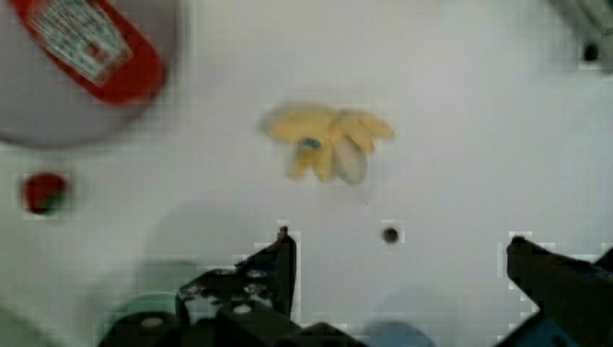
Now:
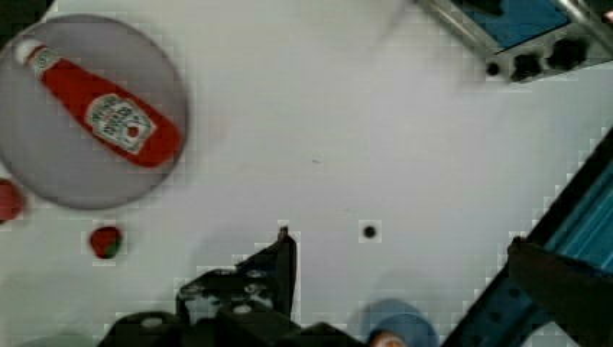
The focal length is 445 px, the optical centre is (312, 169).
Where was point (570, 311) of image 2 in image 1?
on the gripper
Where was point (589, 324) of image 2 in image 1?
on the gripper
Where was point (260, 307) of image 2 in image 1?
on the gripper
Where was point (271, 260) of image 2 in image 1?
on the gripper
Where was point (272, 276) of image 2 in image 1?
on the gripper
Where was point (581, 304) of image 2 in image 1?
on the gripper
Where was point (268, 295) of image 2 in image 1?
on the gripper
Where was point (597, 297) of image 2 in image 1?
on the gripper
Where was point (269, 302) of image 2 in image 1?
on the gripper
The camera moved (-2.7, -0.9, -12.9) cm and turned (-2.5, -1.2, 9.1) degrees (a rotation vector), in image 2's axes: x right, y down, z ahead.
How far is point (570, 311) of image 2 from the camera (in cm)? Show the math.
Match in image 1: it moves with the camera, so can't triangulate
Estimated depth ≈ 13.2 cm
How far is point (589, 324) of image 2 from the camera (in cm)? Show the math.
Match in image 1: it moves with the camera, so can't triangulate
Estimated depth ≈ 12.3 cm
